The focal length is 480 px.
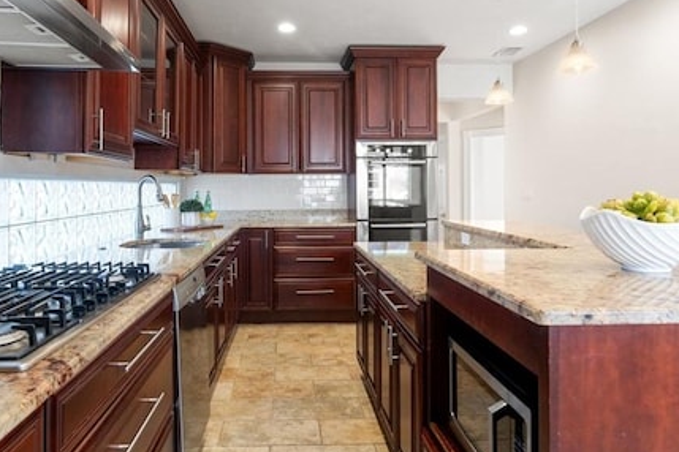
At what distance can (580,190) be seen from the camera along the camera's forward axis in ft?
14.2

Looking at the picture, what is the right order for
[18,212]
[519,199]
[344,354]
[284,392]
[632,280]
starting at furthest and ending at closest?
[519,199] → [344,354] → [284,392] → [18,212] → [632,280]

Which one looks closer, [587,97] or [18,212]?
[18,212]

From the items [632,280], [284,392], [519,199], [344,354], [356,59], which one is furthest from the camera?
[519,199]

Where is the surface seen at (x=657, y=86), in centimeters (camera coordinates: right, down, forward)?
(215, -96, 343)

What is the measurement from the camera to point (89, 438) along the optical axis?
1.05 metres

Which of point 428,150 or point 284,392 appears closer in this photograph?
point 284,392

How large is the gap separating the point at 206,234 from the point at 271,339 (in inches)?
43.5

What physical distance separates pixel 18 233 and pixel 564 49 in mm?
4456

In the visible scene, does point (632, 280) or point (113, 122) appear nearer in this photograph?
point (632, 280)

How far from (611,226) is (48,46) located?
1.71 m

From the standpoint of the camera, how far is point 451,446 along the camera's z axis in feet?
5.01

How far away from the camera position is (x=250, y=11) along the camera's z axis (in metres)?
3.44

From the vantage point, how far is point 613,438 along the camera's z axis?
0.97 metres

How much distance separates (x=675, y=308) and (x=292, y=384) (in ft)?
7.86

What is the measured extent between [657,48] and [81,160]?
3.72m

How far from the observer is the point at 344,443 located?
2.35 metres

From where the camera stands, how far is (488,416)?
4.23ft

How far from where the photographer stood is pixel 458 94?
5241 mm

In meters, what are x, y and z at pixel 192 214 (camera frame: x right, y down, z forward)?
(-1.34, -0.11, 4.25)

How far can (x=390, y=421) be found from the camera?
7.10 feet

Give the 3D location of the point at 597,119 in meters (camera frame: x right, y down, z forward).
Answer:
(2.07, -0.88, 4.05)

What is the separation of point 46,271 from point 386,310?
1.35 metres
